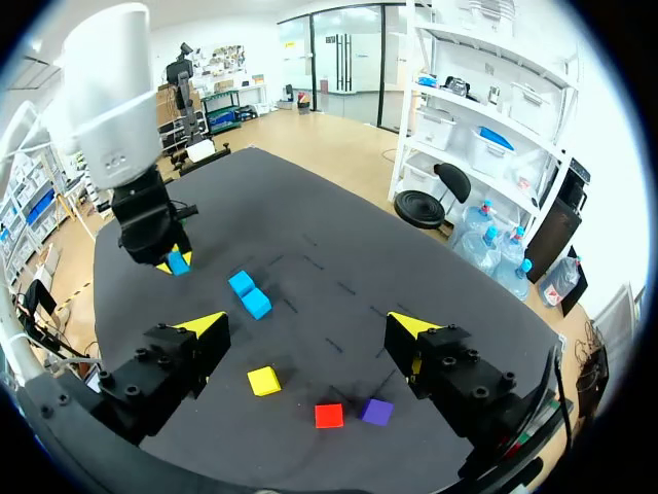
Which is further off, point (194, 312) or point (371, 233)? Point (371, 233)
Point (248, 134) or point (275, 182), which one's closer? Point (275, 182)
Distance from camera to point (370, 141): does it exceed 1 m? Yes
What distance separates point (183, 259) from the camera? 0.317 m
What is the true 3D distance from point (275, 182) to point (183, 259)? 0.330 m
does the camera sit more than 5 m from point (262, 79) No
